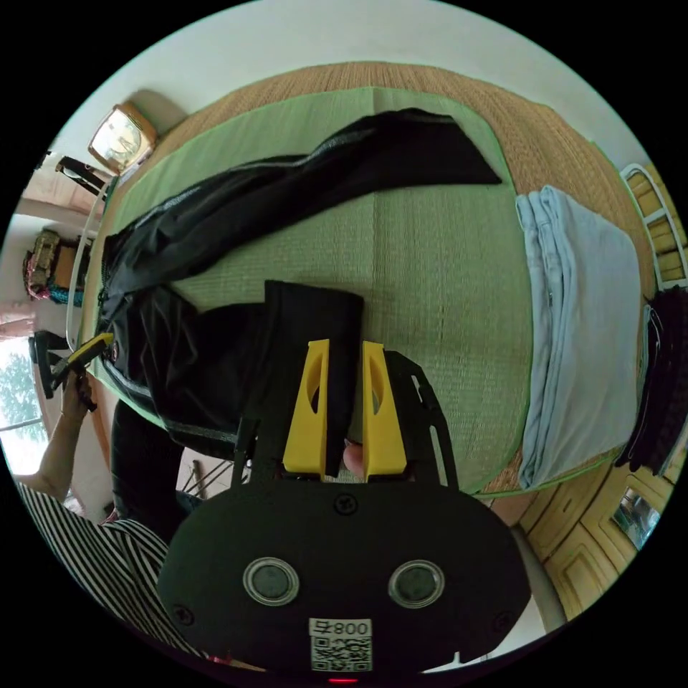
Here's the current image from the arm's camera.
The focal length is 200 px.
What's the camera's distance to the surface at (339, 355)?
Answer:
approx. 0.203 meters
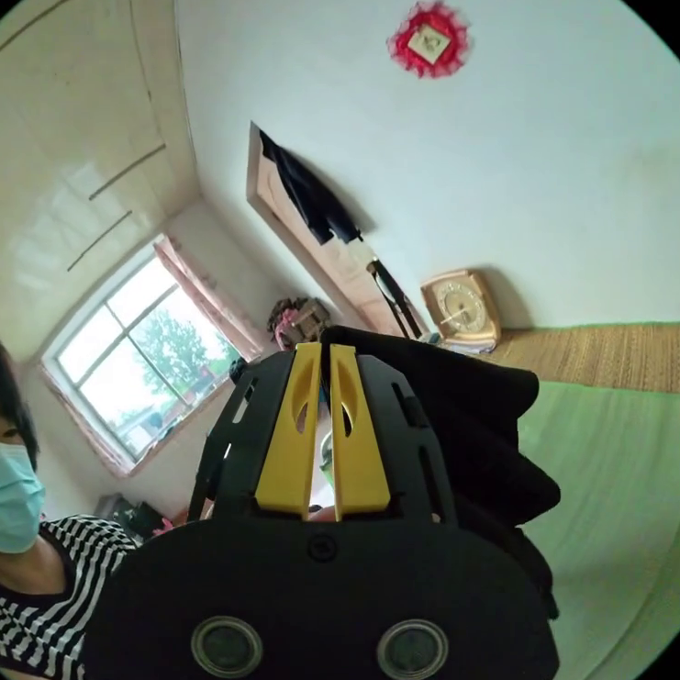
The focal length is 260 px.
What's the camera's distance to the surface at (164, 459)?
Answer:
approx. 2.954 meters
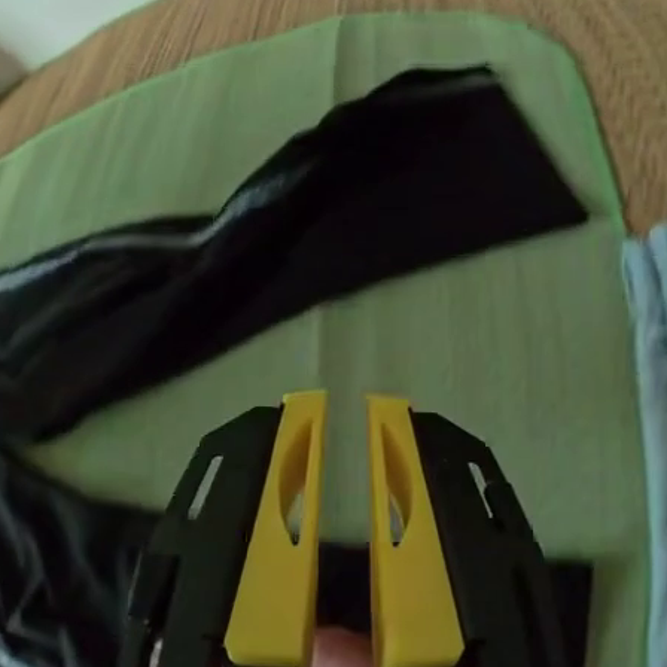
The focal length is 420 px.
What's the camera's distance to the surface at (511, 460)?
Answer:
approx. 0.212 meters
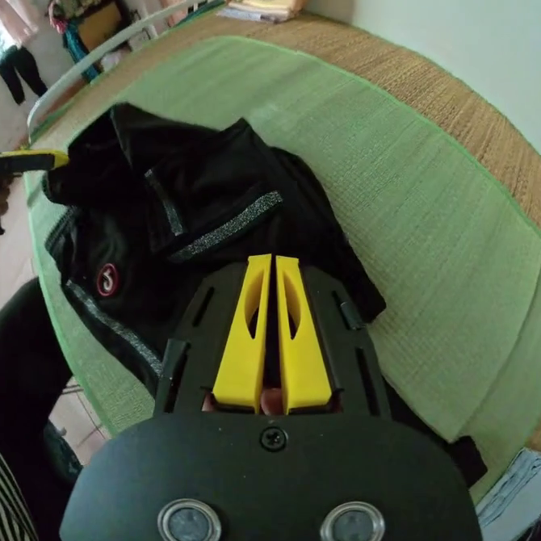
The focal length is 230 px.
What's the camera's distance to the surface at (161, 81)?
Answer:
approx. 0.361 meters
